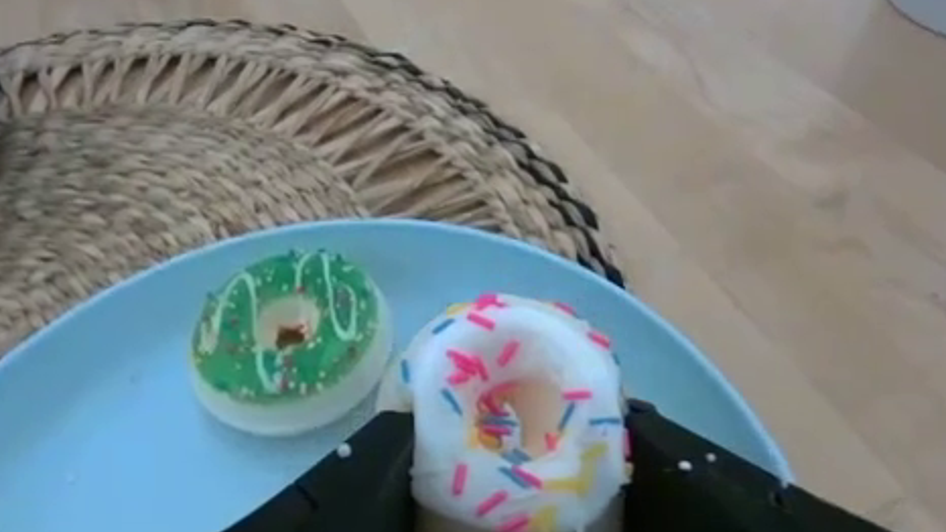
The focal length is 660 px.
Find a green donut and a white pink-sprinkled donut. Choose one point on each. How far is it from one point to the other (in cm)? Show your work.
Green donut: at (287, 327), depth ≈ 15.5 cm
White pink-sprinkled donut: at (502, 378), depth ≈ 9.9 cm
Difference in the image plane ≈ 4.7 cm
Depth difference = 15.5 − 9.9 = 5.6 cm
Straight-line distance = √(difference in the image plane² + depth difference²) = √(4.7² + 5.6²) = 7.3 cm
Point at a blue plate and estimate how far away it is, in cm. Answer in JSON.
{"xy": [74, 463], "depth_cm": 15.2}
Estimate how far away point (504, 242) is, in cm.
16.4
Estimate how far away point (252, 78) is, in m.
0.270
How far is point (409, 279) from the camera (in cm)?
16.9
